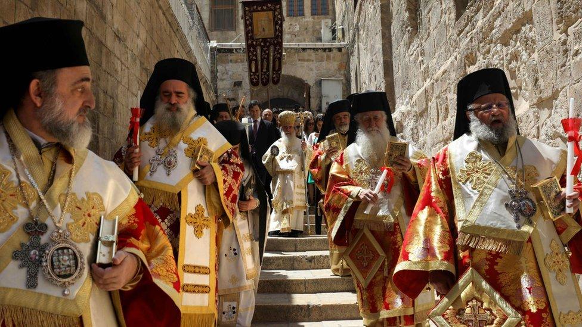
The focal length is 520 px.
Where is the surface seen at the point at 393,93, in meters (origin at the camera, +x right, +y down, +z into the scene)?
(2.43, -1.66, 12.27)

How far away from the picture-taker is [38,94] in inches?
85.5

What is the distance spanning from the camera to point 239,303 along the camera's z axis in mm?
4910

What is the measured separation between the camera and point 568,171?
9.33ft

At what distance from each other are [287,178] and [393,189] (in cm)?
476

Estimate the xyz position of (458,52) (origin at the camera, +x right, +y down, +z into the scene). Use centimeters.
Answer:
(230, -153, 712)

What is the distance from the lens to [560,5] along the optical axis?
4281 millimetres

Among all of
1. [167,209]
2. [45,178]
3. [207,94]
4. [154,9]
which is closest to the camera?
[45,178]

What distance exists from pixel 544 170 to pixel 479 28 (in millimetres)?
3671

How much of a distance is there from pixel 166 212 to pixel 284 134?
571 centimetres

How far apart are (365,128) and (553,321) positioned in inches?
98.4

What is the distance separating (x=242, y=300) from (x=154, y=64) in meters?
4.82

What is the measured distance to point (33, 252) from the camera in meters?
1.97

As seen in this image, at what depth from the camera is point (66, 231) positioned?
2062 millimetres

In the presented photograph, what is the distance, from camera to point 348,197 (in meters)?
4.59

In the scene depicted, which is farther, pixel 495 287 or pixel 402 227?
pixel 402 227

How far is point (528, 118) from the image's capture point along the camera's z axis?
513cm

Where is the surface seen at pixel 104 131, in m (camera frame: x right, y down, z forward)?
(-2.02, -0.35, 5.64)

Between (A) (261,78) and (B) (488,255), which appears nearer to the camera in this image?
(B) (488,255)

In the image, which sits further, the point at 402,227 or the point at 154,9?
the point at 154,9

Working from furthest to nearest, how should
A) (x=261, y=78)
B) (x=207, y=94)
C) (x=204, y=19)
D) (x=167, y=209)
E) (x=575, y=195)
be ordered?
(x=204, y=19) > (x=207, y=94) > (x=261, y=78) > (x=167, y=209) > (x=575, y=195)

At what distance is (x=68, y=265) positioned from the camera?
2020 mm

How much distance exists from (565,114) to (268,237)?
523 cm
